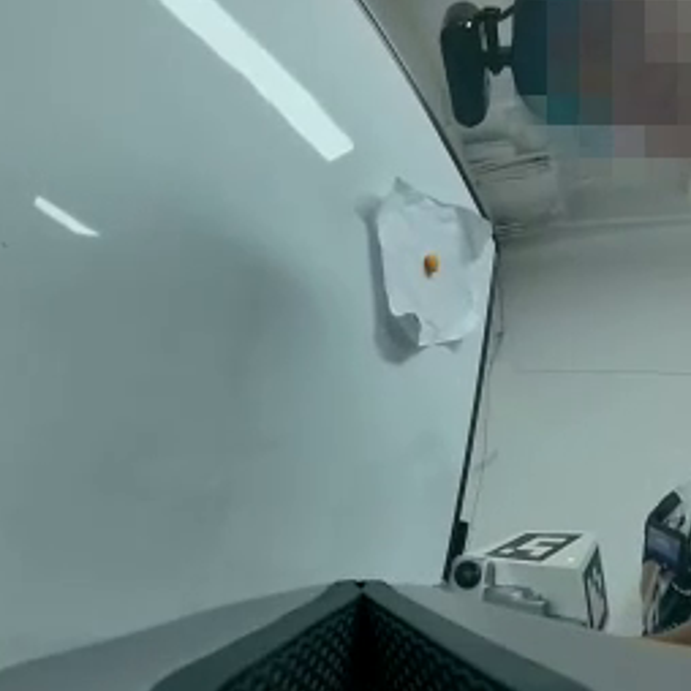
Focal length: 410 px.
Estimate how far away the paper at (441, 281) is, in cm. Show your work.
Physical size: about 17.4 cm
Edge pixels: (428, 198), (451, 340)
Size in pixels = sqrt((451 - 428)^2 + (340 - 198)^2) = 144 px
Distance = focal length * physical size / size in pixels = 410 * 17.4 / 144 = 49.5 cm
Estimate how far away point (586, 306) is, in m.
2.047
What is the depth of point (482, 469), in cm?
200.2
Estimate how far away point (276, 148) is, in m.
0.291
